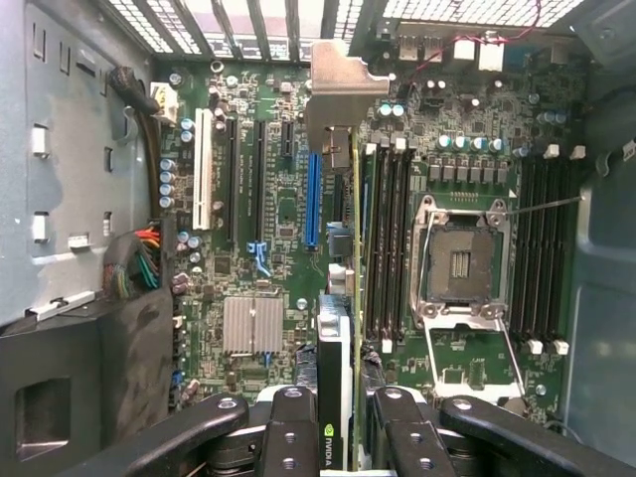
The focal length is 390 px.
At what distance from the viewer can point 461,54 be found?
0.866 feet

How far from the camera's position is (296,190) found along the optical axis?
0.295 m

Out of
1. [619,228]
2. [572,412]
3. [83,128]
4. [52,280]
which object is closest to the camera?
[52,280]

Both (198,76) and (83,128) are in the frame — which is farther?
(198,76)

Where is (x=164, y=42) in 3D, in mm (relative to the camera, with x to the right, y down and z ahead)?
(-101, -133, 256)

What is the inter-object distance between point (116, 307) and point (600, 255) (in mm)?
321

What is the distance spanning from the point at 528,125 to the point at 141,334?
1.009 ft

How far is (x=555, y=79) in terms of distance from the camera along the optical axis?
11.62 inches

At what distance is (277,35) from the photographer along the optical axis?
0.245 m

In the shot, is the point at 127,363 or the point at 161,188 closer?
the point at 127,363

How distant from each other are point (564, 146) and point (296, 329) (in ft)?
0.815

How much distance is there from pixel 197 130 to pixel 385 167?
139 mm

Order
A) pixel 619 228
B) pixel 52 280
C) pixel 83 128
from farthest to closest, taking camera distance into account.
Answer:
pixel 619 228 → pixel 83 128 → pixel 52 280

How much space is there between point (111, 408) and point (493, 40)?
0.320 metres

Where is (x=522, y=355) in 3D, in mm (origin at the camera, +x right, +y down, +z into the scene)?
(163, 89, 309)

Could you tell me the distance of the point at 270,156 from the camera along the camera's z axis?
11.53 inches

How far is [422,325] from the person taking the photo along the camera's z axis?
303 millimetres

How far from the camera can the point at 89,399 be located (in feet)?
0.592

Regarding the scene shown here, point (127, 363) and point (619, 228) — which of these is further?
point (619, 228)

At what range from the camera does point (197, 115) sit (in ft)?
0.910

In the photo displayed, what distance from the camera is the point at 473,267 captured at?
0.990ft

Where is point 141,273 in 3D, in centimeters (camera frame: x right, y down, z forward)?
(-11.6, 2.0, 25.8)

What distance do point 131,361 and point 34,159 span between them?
0.113 m
